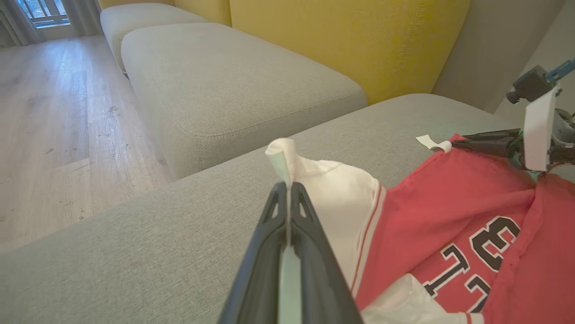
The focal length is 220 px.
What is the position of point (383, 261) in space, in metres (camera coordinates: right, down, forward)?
(0.082, 0.076, 0.186)

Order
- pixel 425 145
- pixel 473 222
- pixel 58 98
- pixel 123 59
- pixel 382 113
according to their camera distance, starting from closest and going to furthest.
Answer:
pixel 473 222 → pixel 425 145 → pixel 382 113 → pixel 123 59 → pixel 58 98

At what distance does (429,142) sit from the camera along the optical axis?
1.179 feet

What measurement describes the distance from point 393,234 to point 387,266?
31 mm

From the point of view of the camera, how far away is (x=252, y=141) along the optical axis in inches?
18.50

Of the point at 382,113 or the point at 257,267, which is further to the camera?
the point at 382,113

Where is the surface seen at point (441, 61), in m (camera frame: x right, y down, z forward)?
(0.517, -0.370, 0.714)

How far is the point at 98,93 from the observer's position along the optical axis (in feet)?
4.186

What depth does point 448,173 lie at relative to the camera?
0.946 ft

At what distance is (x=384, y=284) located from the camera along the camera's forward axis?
175mm

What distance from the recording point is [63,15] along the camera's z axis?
2172mm

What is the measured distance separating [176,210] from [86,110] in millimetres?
1346

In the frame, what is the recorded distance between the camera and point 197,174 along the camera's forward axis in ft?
1.016

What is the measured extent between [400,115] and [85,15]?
3351 millimetres

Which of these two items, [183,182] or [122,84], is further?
[122,84]

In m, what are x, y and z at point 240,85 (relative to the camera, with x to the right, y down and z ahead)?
(-0.117, -0.215, 0.541)

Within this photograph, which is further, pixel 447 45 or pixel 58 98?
pixel 58 98

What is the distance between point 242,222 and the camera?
0.765 feet

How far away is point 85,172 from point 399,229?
3.432ft

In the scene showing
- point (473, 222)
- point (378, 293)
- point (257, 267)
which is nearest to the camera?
point (257, 267)

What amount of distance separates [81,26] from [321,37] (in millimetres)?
2968

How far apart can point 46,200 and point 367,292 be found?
1.015 m

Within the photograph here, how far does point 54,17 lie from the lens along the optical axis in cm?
213.9
